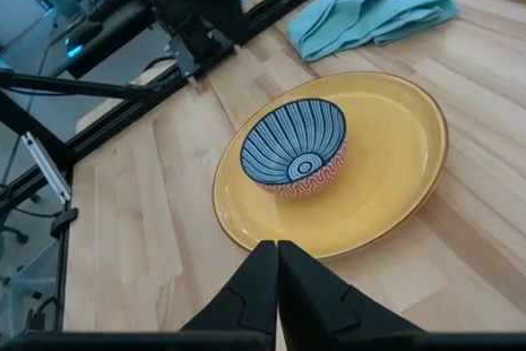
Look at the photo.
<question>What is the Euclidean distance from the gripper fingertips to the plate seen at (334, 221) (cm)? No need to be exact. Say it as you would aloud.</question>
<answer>Twenty-seven centimetres.</answer>
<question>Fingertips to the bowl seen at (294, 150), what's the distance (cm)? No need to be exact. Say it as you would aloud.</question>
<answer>Thirty-three centimetres.</answer>
